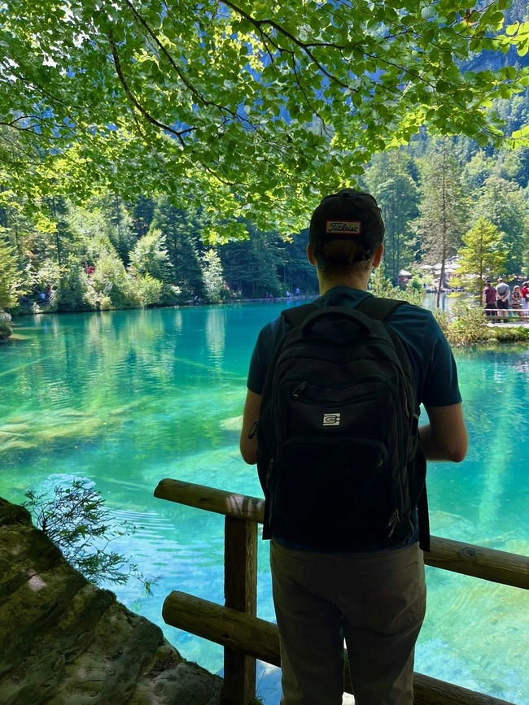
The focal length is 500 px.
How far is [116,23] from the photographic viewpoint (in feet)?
11.4

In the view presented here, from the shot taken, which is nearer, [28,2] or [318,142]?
[318,142]

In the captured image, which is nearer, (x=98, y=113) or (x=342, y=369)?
(x=342, y=369)

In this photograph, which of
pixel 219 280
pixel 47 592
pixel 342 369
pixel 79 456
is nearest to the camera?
pixel 342 369

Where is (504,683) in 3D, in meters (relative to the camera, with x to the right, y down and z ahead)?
(2.06, 2.83, 4.26)

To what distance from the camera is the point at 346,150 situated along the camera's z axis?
12.6ft

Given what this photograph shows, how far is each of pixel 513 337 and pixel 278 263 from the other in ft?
141

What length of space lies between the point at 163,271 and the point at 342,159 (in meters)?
48.6

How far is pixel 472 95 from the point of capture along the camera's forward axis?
285 centimetres

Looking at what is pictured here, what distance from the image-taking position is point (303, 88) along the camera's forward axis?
10.6 ft

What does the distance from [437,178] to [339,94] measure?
38207mm

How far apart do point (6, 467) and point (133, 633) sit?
7.08 m

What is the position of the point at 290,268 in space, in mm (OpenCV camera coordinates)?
(3405, -10791, 64125)

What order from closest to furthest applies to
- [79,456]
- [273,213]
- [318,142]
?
[318,142] < [273,213] < [79,456]

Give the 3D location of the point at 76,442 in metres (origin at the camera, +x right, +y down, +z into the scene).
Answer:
(-3.74, 1.79, 9.88)

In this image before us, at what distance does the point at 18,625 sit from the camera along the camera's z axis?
2342mm

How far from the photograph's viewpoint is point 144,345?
23.2m

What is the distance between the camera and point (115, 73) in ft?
16.8

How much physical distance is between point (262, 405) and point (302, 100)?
111 inches

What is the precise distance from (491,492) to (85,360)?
15598mm

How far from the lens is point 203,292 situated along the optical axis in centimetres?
5403

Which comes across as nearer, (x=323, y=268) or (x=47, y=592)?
(x=323, y=268)

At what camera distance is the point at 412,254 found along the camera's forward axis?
62562 mm
